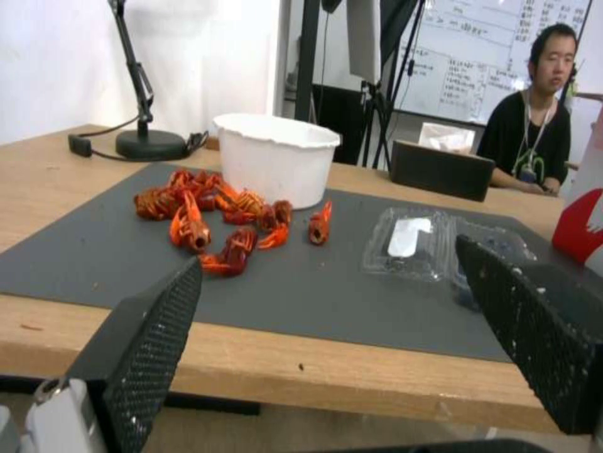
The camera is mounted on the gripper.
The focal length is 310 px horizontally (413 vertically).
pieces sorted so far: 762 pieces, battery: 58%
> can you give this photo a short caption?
red crayfish on a grey mat
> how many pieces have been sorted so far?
762 pieces
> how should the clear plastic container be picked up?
grip it gently by the sides so the thin plastic doesn't get crushed.
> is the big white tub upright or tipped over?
upright
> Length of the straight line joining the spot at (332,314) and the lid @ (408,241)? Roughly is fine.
16 centimeters.
